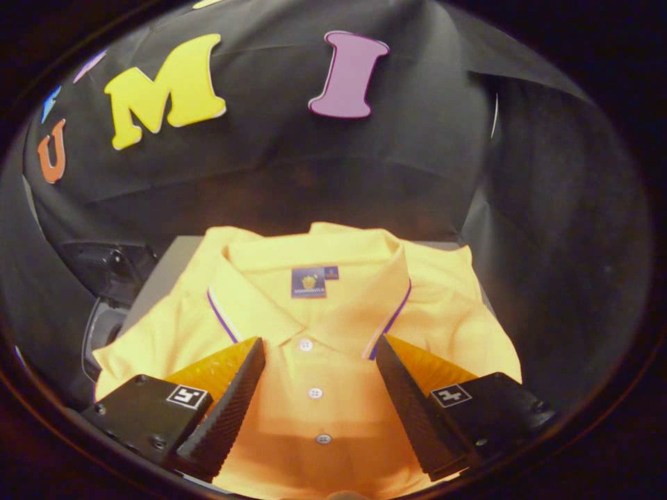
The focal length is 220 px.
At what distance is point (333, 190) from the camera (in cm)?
58.7

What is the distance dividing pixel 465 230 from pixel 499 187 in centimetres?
18.6

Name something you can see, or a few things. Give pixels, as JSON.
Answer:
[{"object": "folded yellow polo shirt", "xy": [317, 306]}, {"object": "dark boxy fixture", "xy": [108, 267]}]

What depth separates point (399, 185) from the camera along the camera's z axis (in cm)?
55.0

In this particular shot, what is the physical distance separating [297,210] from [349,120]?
31.9 cm

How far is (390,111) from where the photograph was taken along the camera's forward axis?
0.400 metres

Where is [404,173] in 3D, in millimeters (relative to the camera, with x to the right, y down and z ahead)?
(183, -223, 519)

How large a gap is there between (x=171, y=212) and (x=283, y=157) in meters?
0.394

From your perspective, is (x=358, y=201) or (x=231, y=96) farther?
(x=358, y=201)

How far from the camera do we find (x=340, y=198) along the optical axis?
0.607 meters

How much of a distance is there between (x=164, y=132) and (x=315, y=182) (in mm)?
440

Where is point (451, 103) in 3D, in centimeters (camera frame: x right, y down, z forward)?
(27.7, -38.5, 34.5)

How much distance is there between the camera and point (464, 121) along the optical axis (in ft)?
1.214

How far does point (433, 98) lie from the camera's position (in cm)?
34.9

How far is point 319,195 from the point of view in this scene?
0.594 m

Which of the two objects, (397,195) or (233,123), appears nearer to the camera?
(233,123)

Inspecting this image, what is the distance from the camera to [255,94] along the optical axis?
13.43 inches

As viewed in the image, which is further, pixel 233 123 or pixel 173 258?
pixel 233 123
